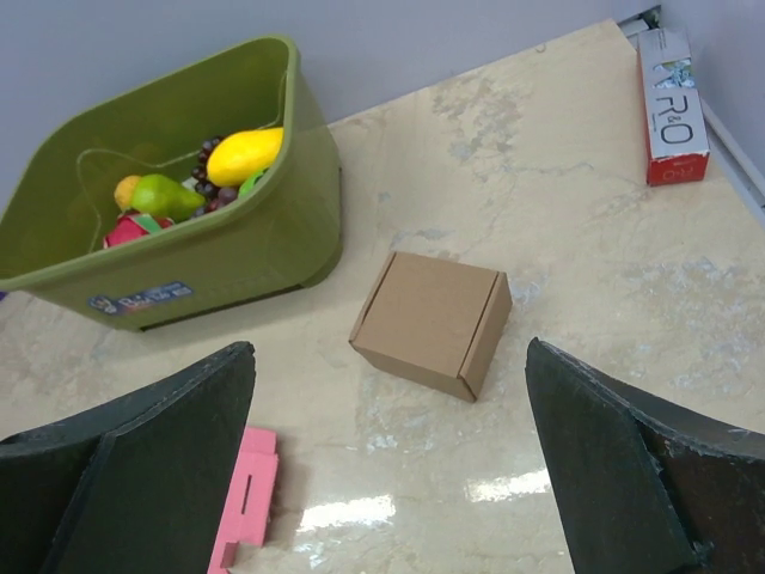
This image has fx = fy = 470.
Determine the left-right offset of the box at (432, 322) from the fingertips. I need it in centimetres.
About 3.5 cm to the right.
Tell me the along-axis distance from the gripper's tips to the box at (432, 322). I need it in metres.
0.156 m along the approach axis.
